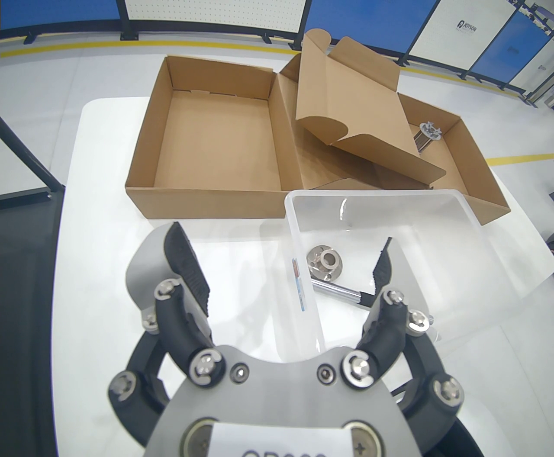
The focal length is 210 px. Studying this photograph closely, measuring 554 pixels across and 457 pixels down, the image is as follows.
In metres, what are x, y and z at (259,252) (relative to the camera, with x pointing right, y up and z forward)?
(-0.019, -0.033, 0.314)

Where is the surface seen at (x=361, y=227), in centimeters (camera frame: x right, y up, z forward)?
(16.0, 0.5, 36.8)

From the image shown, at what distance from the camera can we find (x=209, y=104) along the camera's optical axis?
0.423m

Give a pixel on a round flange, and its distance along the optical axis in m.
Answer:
(324,259), 0.317 m

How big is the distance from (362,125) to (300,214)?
22.7 cm

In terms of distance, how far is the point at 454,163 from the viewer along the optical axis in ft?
1.716

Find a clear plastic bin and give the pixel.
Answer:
[376,194]

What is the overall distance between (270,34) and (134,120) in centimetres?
199.0

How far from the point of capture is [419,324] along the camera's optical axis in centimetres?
7.8

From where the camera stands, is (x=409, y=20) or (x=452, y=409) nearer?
(x=452, y=409)

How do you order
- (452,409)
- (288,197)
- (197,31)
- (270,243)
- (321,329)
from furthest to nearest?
(197,31), (270,243), (288,197), (321,329), (452,409)

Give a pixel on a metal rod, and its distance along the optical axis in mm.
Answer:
(342, 291), 301 mm

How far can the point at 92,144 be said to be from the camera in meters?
0.335

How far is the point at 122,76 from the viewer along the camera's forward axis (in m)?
1.274

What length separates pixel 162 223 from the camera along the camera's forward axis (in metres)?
0.305

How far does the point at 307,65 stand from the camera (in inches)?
14.15

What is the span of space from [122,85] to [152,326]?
68.82 inches

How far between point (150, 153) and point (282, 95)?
256 mm

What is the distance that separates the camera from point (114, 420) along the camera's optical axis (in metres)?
0.202

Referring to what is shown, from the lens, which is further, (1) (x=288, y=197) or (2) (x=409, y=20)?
(2) (x=409, y=20)
